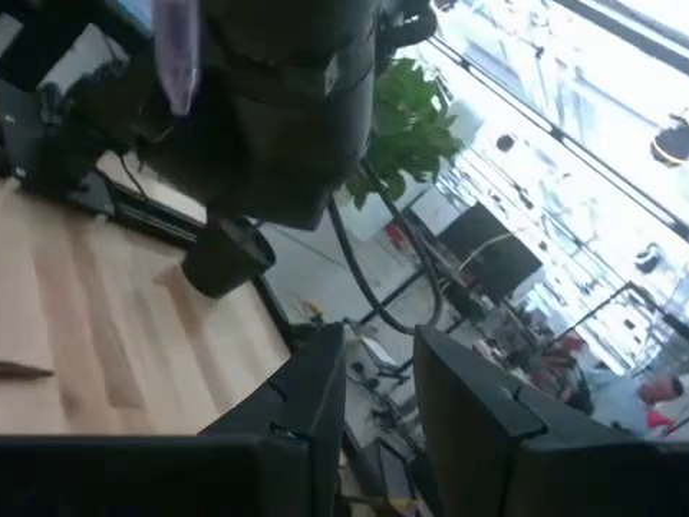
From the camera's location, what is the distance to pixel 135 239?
0.637 meters

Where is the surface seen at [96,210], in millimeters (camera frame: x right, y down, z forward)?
(-310, -60, 574)

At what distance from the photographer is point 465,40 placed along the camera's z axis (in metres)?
4.477

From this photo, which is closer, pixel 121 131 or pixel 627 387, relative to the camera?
pixel 121 131

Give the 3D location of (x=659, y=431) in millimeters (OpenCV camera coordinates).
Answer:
(2081, 1144, 3080)

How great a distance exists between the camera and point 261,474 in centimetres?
3.5

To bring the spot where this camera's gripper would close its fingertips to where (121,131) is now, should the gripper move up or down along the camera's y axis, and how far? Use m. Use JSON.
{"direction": "up", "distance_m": 0.164}

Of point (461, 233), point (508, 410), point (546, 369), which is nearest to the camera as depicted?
point (508, 410)

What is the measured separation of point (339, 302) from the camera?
4.014 metres

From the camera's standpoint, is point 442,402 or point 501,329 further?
point 501,329

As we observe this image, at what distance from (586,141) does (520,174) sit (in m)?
0.581

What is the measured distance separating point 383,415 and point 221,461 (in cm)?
333.8

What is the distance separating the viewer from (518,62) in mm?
4167

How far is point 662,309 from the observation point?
3.362m

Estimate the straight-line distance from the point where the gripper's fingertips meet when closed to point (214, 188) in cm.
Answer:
13.6

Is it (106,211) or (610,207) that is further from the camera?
(610,207)

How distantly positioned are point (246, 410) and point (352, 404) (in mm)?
3048

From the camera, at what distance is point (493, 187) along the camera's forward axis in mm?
4103

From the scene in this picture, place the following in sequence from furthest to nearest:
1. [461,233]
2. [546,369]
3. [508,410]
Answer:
[461,233]
[546,369]
[508,410]

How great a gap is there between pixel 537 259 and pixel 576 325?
0.636 meters

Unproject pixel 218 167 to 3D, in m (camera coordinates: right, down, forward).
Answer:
(-0.056, -0.041, 0.207)

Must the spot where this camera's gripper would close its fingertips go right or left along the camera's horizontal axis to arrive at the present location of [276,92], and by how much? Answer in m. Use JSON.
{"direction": "left", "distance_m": 0.032}

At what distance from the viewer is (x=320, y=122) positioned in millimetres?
172

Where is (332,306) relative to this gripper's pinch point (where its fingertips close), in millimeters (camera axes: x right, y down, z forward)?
(-115, 393, 3882)

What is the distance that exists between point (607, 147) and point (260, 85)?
4.302 meters

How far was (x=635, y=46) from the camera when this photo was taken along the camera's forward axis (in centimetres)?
341.8

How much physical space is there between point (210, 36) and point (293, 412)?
128 millimetres
